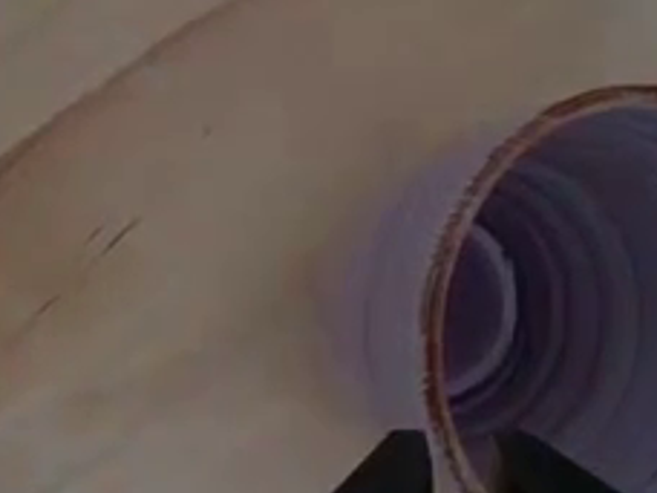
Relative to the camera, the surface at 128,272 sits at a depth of 241 millimetres.
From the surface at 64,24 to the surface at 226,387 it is 100 millimetres.
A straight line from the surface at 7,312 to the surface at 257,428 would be 71 millimetres long.
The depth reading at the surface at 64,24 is 237 millimetres.
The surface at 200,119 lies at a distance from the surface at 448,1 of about 79 millimetres.
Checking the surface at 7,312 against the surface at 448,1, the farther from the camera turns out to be the surface at 448,1.
